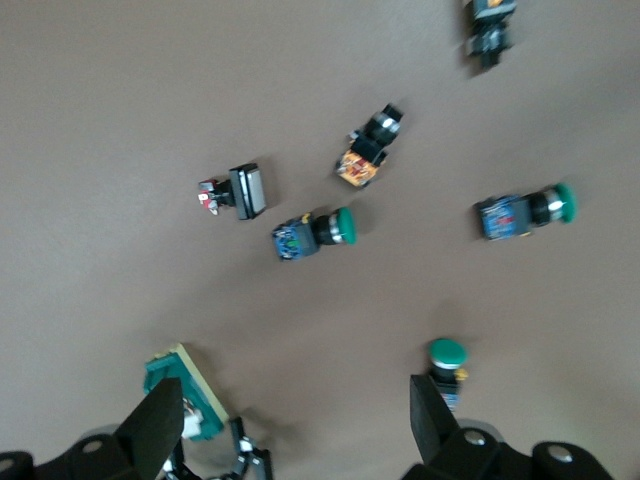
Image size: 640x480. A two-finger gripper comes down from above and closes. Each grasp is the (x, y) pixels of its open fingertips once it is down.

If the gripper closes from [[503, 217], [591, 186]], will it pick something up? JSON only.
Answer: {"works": false, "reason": "finger_hits_object"}

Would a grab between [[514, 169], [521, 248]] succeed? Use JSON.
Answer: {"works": true}

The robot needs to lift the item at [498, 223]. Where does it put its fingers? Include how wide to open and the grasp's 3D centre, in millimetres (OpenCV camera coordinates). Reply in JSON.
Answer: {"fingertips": [[515, 181], [524, 237]], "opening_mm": 57, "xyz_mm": [190, -30, 370]}

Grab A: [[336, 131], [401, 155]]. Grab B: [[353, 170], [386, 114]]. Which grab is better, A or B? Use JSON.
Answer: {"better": "A", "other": "too_narrow"}

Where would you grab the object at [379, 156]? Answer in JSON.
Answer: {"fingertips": [[340, 129], [397, 156]]}

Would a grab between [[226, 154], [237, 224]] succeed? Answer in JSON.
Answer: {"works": true}

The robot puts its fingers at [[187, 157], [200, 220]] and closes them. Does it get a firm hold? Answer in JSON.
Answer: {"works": false, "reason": "slips"}

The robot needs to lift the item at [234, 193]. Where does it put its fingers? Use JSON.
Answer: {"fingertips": [[225, 155], [239, 224]]}

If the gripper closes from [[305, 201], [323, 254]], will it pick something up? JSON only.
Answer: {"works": true}

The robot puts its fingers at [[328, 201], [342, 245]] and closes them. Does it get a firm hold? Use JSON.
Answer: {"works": true}

